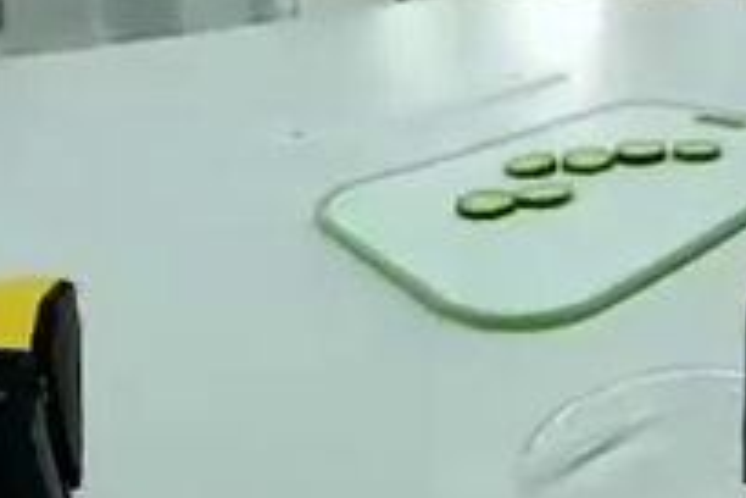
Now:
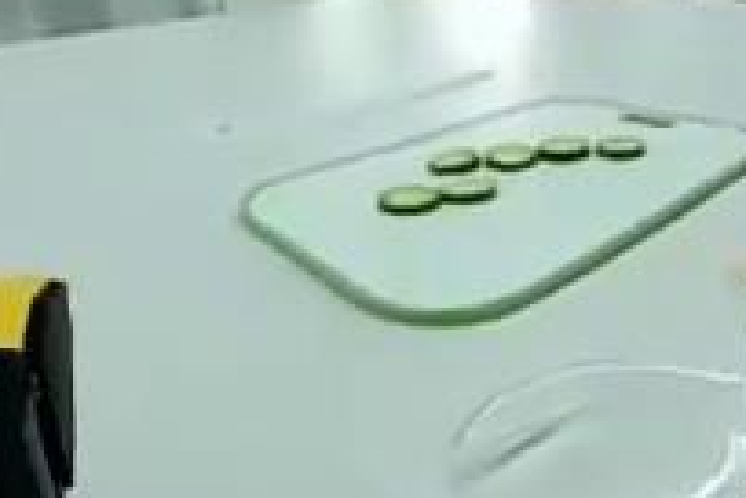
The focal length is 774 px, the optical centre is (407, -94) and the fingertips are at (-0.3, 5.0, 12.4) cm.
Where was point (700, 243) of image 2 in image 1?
out of view
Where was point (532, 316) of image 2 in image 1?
[607, 321]
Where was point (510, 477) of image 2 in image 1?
[579, 484]
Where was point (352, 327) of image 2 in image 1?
[427, 332]
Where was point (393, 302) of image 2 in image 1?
[468, 307]
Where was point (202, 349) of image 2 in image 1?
[273, 354]
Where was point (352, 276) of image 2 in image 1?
[428, 281]
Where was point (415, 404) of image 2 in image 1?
[487, 410]
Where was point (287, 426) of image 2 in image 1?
[357, 431]
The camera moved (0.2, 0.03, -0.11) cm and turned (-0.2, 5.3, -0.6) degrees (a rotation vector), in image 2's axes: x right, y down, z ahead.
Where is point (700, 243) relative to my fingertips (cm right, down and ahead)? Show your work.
Match in image 1: out of view, so can't triangulate
Estimated depth: about 32.3 cm
Right of the camera: about 13.9 cm
Down from the camera: about 16.0 cm
Offset = (right, down, depth) - fingertips = (13.9, 16.0, 32.3) - (-0.3, 5.0, 12.4) = (14.2, 11.0, 19.9) cm
Would the fingertips close on that exact spot? no
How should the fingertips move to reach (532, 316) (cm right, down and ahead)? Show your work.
Match in image 1: (607, 321)
Lens distortion: too large to triangulate
Estimated depth: about 28.1 cm
Right of the camera: about 5.1 cm
Down from the camera: about 16.7 cm
Offset = (right, down, depth) - fingertips = (5.1, 16.7, 28.1) - (-0.3, 5.0, 12.4) = (5.4, 11.7, 15.7) cm
Would the fingertips close on that exact spot? no
